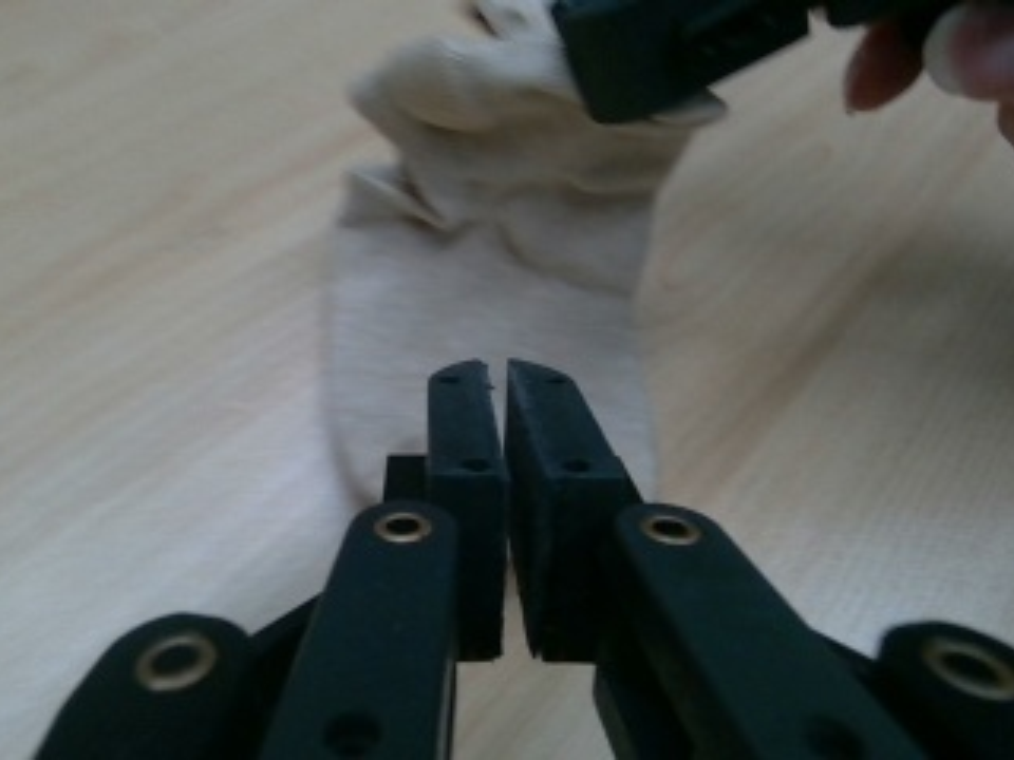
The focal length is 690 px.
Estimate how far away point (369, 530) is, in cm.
7.1
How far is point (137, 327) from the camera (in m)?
0.187
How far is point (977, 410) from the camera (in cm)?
18.8
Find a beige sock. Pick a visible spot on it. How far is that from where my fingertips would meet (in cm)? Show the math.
Where the fingertips would meet: at (490, 419), depth ≈ 11.2 cm
Beige sock: at (489, 232), depth ≈ 19.7 cm
Forward = object depth - fingertip depth = 19.7 - 11.2 = 8.5 cm
Right of the fingertips ≈ 0.8 cm
Down from the fingertips ≈ -4.9 cm
Total distance = sqrt(forward^2 + right^2 + down^2) = sqrt(8.5^2 + 0.8^2 + (-4.9)^2) = 9.8 cm
